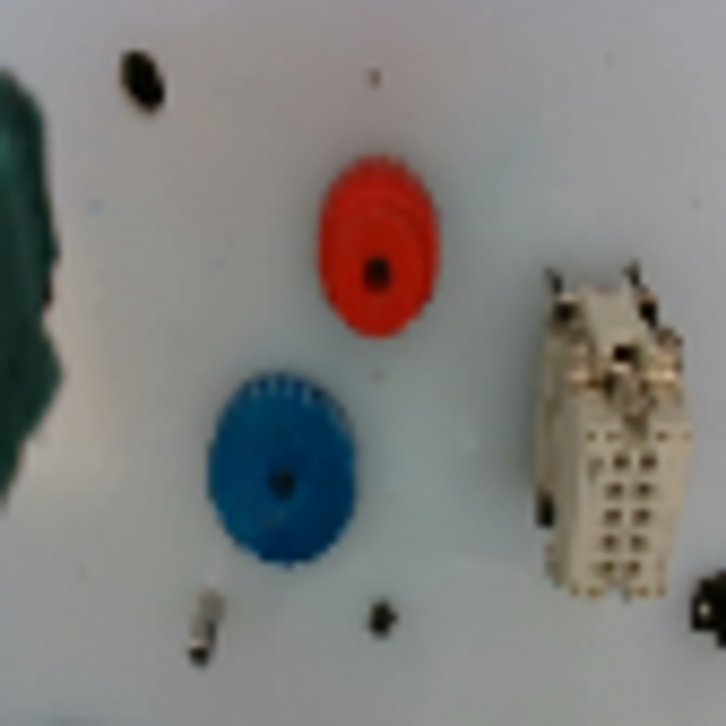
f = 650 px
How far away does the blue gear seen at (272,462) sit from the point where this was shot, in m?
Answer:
I'd say 0.259 metres.
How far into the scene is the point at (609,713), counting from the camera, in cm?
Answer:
Estimated at 31.6 centimetres.
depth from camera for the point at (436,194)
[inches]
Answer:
I'd estimate 9.3 inches.
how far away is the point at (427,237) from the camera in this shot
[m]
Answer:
It's 0.226 metres away.
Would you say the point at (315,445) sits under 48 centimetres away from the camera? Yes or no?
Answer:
yes
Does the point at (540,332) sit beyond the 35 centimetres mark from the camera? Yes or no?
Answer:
no
